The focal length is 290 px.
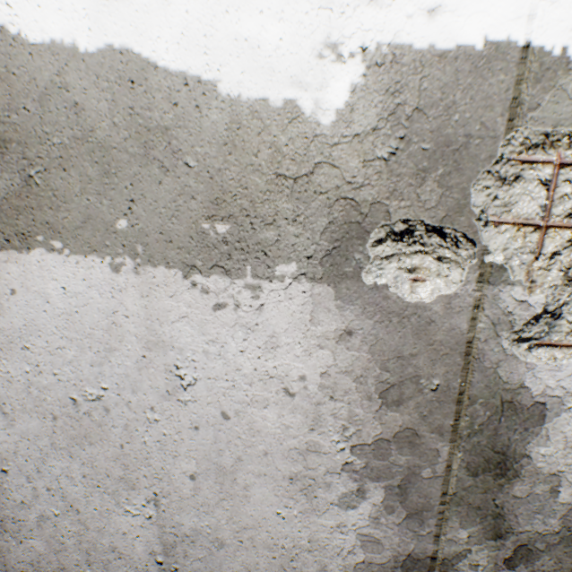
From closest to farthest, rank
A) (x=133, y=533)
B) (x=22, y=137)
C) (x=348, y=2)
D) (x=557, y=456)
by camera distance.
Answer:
(x=348, y=2) < (x=22, y=137) < (x=557, y=456) < (x=133, y=533)

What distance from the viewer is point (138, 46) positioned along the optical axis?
1.88ft

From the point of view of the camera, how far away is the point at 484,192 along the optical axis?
580 millimetres

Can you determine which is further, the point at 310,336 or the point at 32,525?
the point at 32,525

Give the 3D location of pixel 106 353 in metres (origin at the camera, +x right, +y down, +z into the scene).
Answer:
(-0.44, 0.17, 0.71)

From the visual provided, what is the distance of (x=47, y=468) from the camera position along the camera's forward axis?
2.55 ft

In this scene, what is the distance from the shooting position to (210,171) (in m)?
0.61

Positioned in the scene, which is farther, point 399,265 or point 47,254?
point 47,254

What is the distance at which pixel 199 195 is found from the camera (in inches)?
24.5

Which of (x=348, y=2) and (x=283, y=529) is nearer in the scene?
(x=348, y=2)

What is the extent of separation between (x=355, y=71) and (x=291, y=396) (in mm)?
705

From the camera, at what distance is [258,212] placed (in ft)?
2.04

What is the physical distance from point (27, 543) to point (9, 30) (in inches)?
50.8

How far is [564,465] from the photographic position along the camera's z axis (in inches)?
26.4

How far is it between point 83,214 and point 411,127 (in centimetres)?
73

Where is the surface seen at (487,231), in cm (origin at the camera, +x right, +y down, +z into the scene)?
(42, -11, 59)

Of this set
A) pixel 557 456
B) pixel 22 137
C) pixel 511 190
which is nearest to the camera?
pixel 511 190

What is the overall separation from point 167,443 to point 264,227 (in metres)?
0.60

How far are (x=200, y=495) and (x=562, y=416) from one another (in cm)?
90

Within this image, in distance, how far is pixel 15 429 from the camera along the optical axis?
2.50 ft

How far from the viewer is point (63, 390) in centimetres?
73

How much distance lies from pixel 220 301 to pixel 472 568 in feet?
3.06

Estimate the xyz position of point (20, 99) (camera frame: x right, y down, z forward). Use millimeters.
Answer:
(-565, -395, 609)
